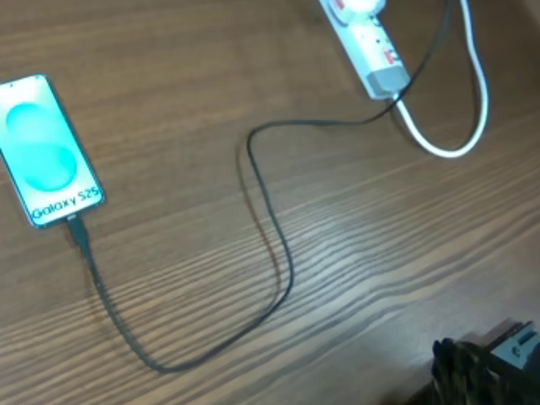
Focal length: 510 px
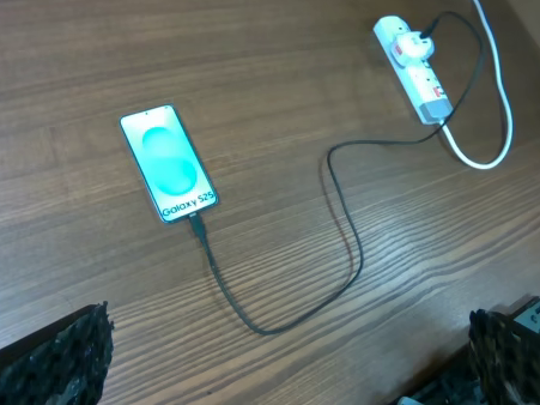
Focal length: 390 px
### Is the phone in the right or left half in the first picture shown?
Left.

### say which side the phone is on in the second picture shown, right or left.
Left.

